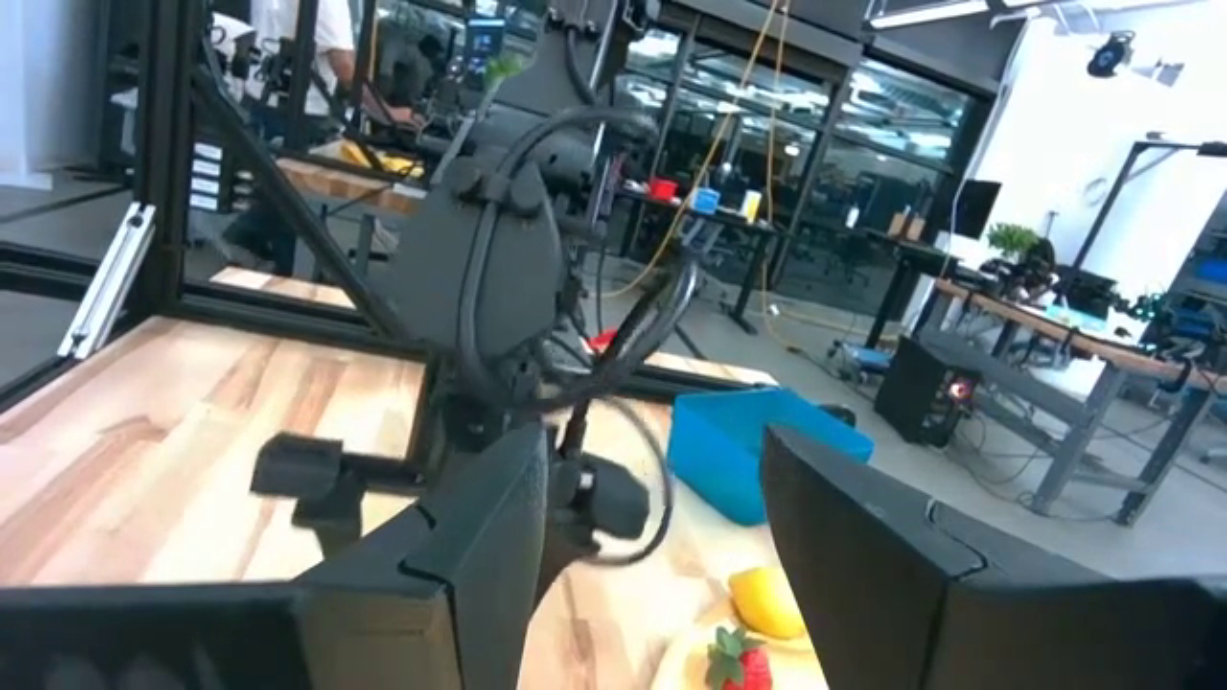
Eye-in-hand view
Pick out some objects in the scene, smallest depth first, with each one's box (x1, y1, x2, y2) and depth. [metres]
wooden workbench: [0, 318, 776, 690]; 0.390 m
yellow lemon: [729, 565, 805, 640]; 0.406 m
blue plastic bin: [667, 389, 874, 525]; 0.537 m
wooden workbench: [278, 142, 426, 215]; 1.526 m
black computer monitor: [1054, 264, 1118, 318]; 3.039 m
black computer tower: [874, 337, 980, 447]; 3.436 m
black computer monitor: [930, 180, 1001, 240]; 3.593 m

